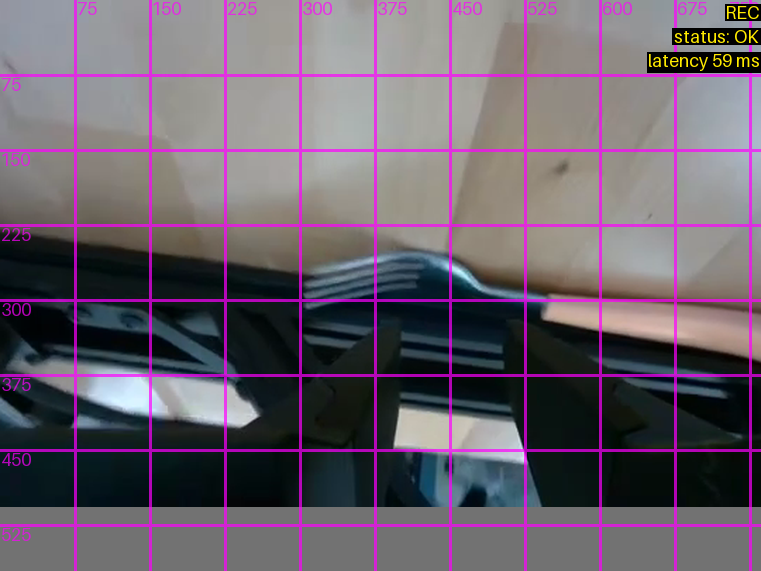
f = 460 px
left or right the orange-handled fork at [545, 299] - right
